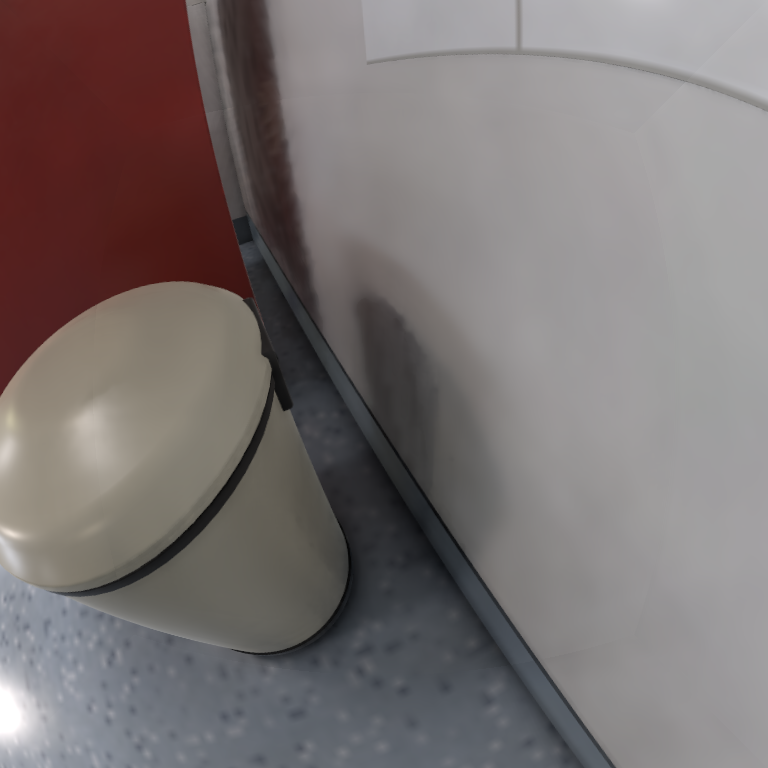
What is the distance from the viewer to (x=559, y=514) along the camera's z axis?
17.8 cm

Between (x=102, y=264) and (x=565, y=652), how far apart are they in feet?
2.04

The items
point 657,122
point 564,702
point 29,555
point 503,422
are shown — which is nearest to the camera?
point 657,122

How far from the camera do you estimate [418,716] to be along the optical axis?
12.03 inches

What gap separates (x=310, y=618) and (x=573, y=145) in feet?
1.37

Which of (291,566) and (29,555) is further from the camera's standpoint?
(291,566)

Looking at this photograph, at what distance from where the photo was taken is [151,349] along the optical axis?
17.0 centimetres

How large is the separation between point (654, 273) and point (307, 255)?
482mm

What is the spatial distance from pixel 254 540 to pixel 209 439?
0.08 m

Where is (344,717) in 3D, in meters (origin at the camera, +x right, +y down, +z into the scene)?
(-0.046, 0.390, 0.308)

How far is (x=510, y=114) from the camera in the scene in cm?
10.6

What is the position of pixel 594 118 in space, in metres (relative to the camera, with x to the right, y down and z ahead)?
(0.063, -0.080, 0.078)

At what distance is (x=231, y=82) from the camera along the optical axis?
596 millimetres

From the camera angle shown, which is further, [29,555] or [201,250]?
[201,250]

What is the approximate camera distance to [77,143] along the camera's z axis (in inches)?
9.53

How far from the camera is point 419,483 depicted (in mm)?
416

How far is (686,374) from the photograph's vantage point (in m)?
0.09

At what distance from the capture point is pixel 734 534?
0.253ft

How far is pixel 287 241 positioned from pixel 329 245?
0.898ft

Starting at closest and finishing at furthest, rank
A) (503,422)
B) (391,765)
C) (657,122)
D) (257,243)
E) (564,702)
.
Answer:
(657,122), (503,422), (564,702), (391,765), (257,243)

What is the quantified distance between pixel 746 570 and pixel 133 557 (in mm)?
236

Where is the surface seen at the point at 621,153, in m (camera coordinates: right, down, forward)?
(0.069, -0.067, 0.077)
